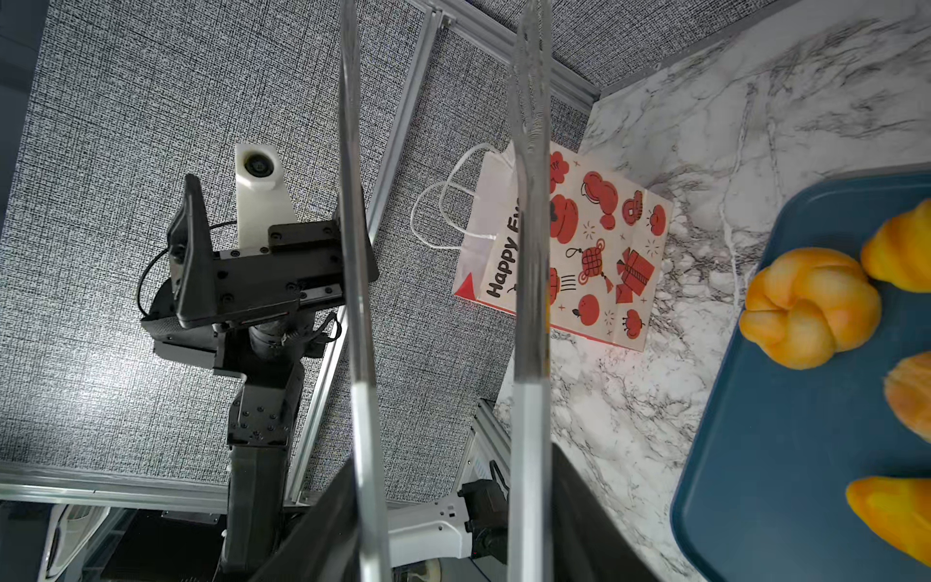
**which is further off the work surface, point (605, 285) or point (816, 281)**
point (605, 285)

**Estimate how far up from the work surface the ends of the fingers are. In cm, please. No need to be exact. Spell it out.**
thirty-seven centimetres

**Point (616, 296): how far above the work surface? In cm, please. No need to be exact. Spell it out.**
seven centimetres

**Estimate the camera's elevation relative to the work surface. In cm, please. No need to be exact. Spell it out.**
forty-two centimetres

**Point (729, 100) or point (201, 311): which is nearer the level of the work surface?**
point (729, 100)

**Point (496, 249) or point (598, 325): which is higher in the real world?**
point (496, 249)

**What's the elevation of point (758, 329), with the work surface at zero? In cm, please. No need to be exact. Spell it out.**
four centimetres

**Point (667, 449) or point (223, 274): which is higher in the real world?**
point (223, 274)

